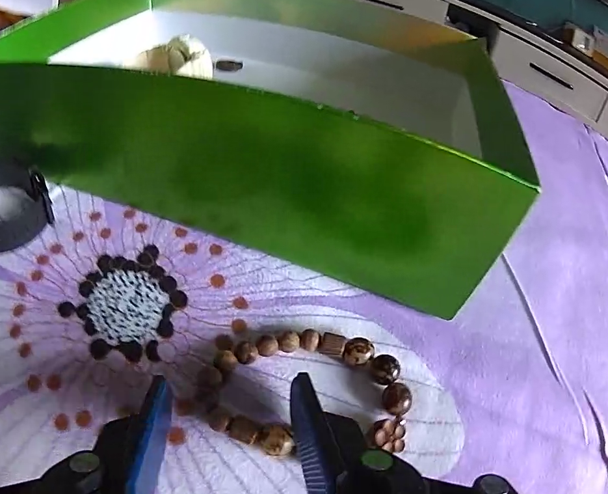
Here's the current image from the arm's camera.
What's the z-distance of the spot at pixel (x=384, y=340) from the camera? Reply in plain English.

Depth: 6.0 inches.

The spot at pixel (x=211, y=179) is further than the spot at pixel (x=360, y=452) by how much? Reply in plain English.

It's 2.6 inches deeper.

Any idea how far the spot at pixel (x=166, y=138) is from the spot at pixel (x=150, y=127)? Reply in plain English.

I get 0.3 inches.

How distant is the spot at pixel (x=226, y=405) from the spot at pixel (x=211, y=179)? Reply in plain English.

3.3 inches

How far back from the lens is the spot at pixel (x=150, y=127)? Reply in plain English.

The depth is 5.4 inches.

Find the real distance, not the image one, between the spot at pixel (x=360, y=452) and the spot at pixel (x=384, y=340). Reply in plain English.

roughly 2.9 inches

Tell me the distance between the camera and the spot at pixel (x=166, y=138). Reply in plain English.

It's roughly 5.5 inches from the lens.

